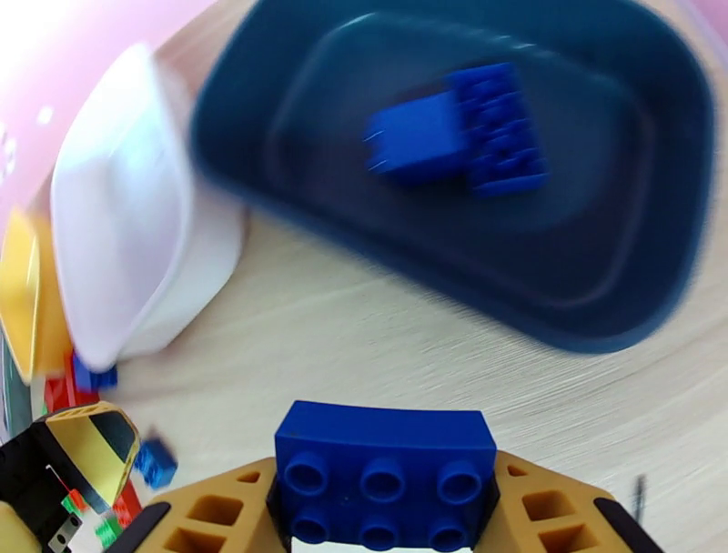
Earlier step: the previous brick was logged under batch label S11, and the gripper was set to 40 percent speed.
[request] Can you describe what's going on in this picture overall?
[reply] A gripper with tan, perforated fingers is holding a toy building piece above a light wood-look surface. A large dark bin with a couple of pieces inside sits ahead, with a white container and a yellow one off to the left. More colourful pieces are scattered near the lower left.
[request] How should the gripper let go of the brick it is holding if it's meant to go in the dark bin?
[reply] Move it over the open bin, lower it gently, and open the jaws only once it is inside the rim.
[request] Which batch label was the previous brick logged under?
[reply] The previous brick was logged under batch label S11.
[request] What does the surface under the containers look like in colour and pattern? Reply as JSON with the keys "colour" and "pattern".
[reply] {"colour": "light beige", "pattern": "wood grain"}
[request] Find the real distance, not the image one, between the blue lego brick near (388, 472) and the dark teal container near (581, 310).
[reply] 13.3 cm
